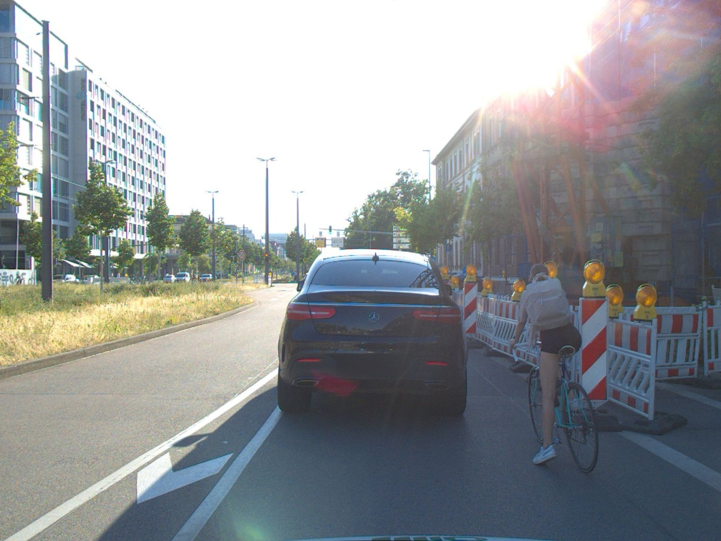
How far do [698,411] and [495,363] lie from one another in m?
4.43

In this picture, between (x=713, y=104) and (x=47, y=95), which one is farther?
(x=47, y=95)

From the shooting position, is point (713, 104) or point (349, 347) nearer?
point (349, 347)

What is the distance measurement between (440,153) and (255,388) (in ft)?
198

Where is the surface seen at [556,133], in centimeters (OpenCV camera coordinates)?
(396, -263, 1454)

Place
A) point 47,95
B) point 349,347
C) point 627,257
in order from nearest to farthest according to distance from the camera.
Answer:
point 349,347
point 627,257
point 47,95

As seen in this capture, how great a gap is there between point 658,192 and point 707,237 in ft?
7.16

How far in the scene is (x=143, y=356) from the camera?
41.4ft

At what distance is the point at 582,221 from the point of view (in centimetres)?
1512

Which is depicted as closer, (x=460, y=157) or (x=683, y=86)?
(x=683, y=86)

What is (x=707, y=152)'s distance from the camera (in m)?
12.2

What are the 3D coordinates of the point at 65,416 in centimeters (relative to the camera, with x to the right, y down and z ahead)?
(-300, 141, 754)

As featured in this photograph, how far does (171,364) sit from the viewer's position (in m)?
11.7

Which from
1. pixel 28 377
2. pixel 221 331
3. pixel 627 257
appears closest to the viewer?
pixel 28 377

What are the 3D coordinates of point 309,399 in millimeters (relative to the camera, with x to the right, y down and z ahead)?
(-528, 1282, 7647)

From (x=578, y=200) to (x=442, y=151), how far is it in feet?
171

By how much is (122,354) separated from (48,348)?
1197 millimetres

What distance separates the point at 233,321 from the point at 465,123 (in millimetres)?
37118

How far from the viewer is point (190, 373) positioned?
10.8m

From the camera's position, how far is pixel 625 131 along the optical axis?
641 inches

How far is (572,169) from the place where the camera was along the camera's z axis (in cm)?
1455

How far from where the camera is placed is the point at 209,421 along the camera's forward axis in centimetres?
741

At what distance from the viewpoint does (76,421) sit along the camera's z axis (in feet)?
24.2
